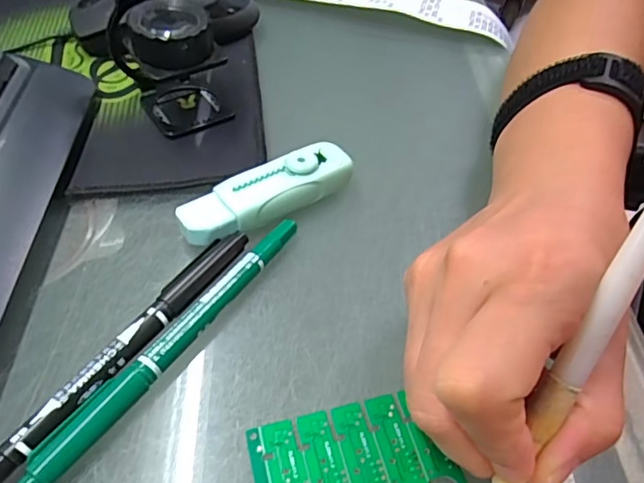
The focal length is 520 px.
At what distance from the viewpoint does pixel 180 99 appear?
0.31 meters

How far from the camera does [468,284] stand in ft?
0.49

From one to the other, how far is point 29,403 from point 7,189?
0.328 feet

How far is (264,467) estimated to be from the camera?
0.561ft

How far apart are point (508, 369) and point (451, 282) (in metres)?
0.04

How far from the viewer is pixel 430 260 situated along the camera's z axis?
0.17 metres

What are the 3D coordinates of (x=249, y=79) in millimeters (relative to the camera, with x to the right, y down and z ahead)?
(-43, -97, 326)

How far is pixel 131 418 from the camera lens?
185 mm

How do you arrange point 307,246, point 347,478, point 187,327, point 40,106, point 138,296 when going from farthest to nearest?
1. point 40,106
2. point 307,246
3. point 138,296
4. point 187,327
5. point 347,478

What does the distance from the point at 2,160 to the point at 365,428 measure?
199 mm

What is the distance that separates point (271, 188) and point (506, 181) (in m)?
0.10

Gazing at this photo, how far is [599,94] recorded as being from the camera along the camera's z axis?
22.9cm

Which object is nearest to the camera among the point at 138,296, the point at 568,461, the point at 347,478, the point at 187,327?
the point at 568,461

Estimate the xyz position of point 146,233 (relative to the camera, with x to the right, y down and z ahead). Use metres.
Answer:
(-0.080, -0.003, 0.244)

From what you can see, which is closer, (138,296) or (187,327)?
(187,327)

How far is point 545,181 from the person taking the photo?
189mm

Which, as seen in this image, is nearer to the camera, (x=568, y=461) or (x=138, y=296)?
(x=568, y=461)

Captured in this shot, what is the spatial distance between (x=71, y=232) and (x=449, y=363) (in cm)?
19.2

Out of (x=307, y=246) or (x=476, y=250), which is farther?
(x=307, y=246)

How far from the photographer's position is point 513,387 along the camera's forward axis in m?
0.12

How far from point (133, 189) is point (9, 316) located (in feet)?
0.27

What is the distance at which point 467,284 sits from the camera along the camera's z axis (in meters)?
0.15

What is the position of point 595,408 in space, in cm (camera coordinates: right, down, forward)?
(8.2, 5.0, 14.6)
